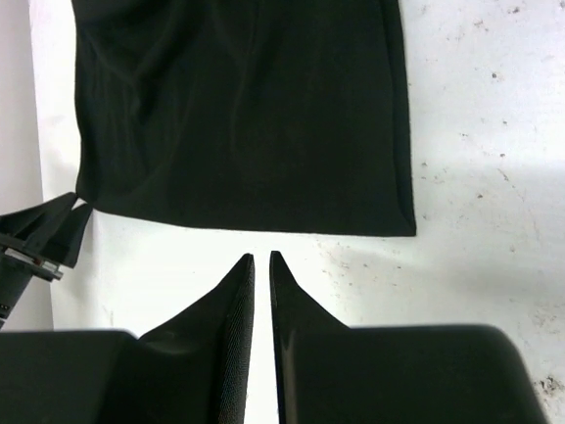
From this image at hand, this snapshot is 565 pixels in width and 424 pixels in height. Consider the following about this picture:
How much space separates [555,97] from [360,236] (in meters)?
0.10

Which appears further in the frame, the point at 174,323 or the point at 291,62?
the point at 291,62

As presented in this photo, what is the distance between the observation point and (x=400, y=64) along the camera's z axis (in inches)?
6.84

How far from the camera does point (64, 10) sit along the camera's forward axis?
0.49 metres

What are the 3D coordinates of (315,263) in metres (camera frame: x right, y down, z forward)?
(0.019, 0.030, 0.223)

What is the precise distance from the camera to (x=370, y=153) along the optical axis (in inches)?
7.35

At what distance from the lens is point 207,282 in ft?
1.00

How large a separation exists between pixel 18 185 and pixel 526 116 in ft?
2.54

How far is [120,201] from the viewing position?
0.39 meters

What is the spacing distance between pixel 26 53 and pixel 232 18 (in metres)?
0.61

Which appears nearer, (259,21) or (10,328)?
(259,21)

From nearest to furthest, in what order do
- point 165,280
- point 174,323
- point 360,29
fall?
1. point 174,323
2. point 360,29
3. point 165,280

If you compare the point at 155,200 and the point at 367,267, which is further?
the point at 155,200

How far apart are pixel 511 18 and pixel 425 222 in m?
0.09

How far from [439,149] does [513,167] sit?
3.0cm

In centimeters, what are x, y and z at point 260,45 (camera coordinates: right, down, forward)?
(-1.3, -10.0, 23.0)

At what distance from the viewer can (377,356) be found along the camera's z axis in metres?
0.03

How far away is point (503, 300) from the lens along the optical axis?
0.506 ft

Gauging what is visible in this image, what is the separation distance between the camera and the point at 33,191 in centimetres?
69.2

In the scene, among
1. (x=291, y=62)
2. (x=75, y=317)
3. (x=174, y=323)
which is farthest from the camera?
(x=75, y=317)

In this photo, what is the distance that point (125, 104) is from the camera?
14.46 inches

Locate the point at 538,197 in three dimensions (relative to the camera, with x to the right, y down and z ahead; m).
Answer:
(0.095, -0.005, 0.143)

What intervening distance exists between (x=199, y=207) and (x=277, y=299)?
20.7cm
